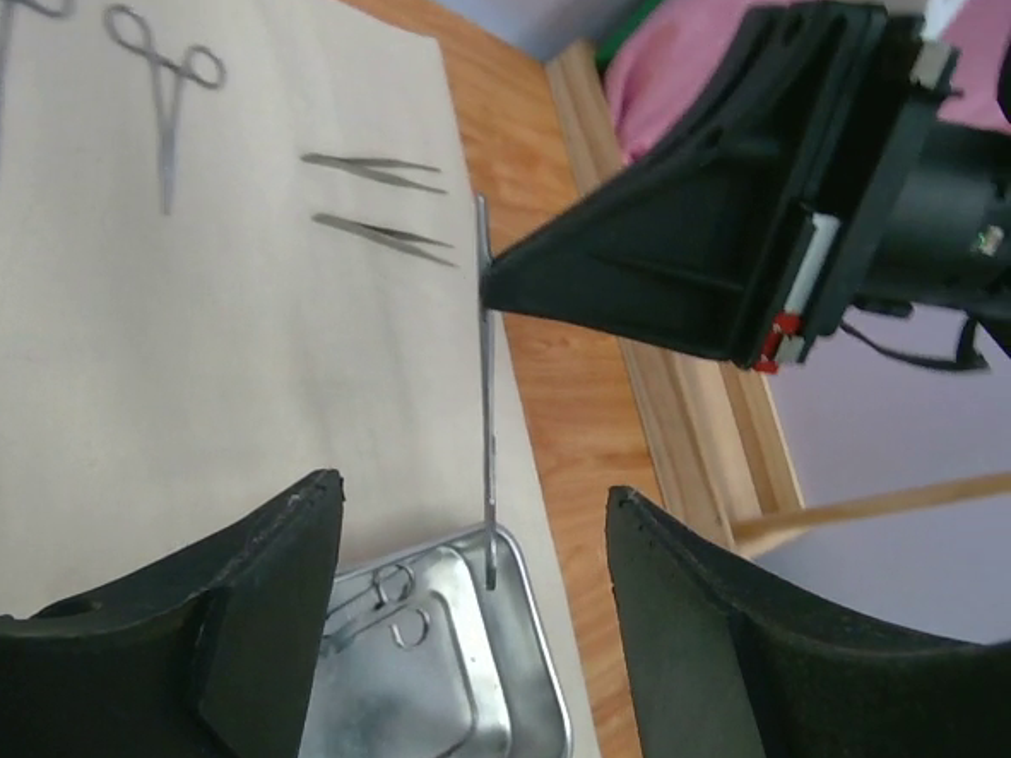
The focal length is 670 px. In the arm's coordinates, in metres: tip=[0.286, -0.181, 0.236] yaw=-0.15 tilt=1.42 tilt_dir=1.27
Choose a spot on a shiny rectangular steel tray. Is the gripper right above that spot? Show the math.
Shiny rectangular steel tray: pixel (438, 710)
Where the gripper would land: (125, 612)
Gap right in the image ≈ 0.188 m
Gap up in the image ≈ -0.029 m
Image right, in the arm's axes = (cos(yaw), sin(yaw)) = (cos(-0.15), sin(-0.15)) = (0.989, -0.149)
Image up, in the arm's axes = (-sin(yaw), cos(yaw)) = (0.149, 0.989)
Move = gap right * image right + gap up * image up = 0.188 * (0.989, -0.149) + (-0.029) * (0.149, 0.989) = (0.182, -0.057) m
Goal = tip + move = (0.286, -0.181) + (0.182, -0.057) = (0.468, -0.238) m
Distance to move = sqrt(0.182^2 + (-0.057)^2) = 0.191 m
Lined up (within 0.02 m)? 0.191 >= 0.02, so no
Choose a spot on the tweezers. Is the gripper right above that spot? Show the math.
Tweezers: pixel (363, 166)
Where the gripper would land: (125, 612)
Gap right in the image ≈ 0.080 m
Gap up in the image ≈ 0.324 m
Image right, in the arm's axes = (cos(yaw), sin(yaw)) = (cos(-0.15), sin(-0.15)) = (0.989, -0.149)
Image up, in the arm's axes = (-sin(yaw), cos(yaw)) = (0.149, 0.989)
Move = gap right * image right + gap up * image up = 0.080 * (0.989, -0.149) + 0.324 * (0.149, 0.989) = (0.127, 0.309) m
Goal = tip + move = (0.286, -0.181) + (0.127, 0.309) = (0.413, 0.128) m
Distance to move = sqrt(0.127^2 + 0.309^2) = 0.334 m
Lined up (within 0.02 m)? 0.334 >= 0.02, so no
